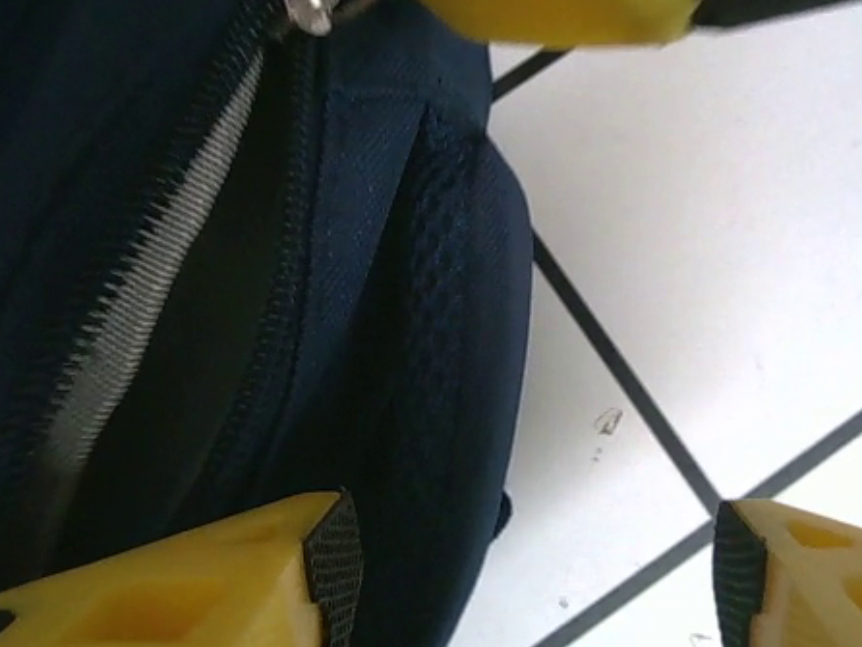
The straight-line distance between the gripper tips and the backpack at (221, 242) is 5.5 cm.
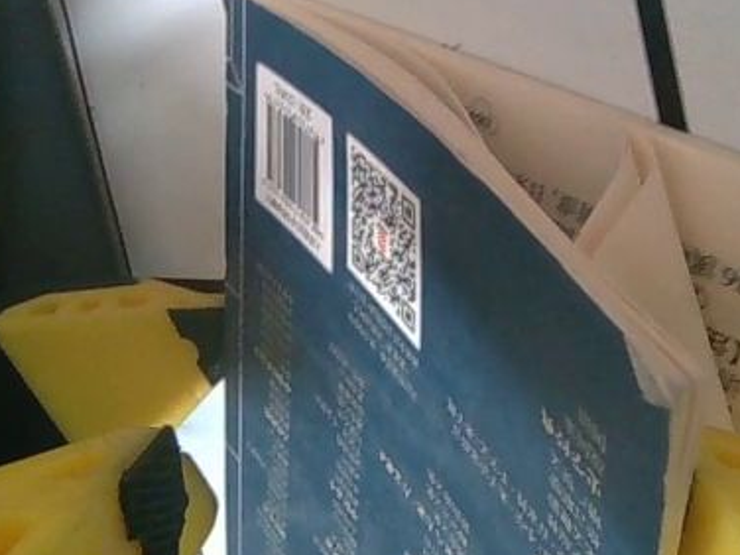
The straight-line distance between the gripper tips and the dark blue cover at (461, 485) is 1.9 cm.
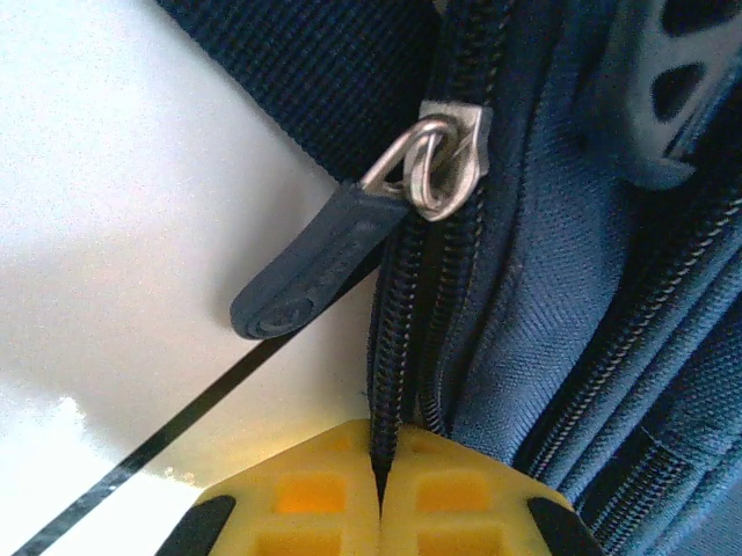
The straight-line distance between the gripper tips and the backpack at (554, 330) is 4.3 cm.
